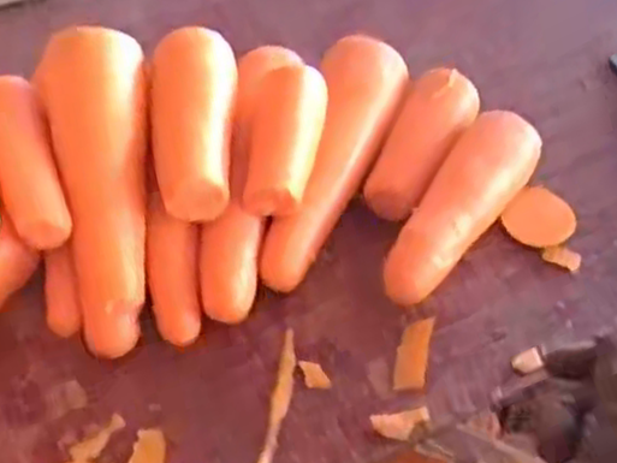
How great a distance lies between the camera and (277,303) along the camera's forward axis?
1.787ft

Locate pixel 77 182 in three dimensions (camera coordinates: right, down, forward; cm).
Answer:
(-13.1, -2.7, 53.2)

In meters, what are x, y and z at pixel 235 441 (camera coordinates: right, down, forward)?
(-0.040, 0.117, 0.492)

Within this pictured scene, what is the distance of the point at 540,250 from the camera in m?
0.567

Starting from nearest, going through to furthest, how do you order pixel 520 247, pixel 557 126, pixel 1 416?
pixel 1 416, pixel 520 247, pixel 557 126

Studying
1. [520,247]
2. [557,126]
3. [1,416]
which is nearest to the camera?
[1,416]

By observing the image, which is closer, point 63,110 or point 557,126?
point 63,110

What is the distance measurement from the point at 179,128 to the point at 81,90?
6.2 cm

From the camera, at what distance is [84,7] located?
0.751 m

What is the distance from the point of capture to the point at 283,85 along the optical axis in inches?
22.40

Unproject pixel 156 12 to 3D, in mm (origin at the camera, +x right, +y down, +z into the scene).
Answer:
(-119, -175, 744)

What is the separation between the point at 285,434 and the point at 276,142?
7.06 inches

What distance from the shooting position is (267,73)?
0.575 m

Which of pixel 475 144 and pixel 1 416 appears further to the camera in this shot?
pixel 475 144

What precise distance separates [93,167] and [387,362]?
0.674 feet

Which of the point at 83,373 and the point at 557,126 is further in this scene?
the point at 557,126

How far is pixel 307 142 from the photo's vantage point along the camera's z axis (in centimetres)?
55.4

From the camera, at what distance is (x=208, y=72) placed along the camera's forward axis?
55.9 cm

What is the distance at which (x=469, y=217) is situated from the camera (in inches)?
21.37

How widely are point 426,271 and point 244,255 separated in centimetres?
10.9

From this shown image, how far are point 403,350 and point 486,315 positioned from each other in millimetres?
59

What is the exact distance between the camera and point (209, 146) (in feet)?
1.767

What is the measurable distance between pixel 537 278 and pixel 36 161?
1.011 feet
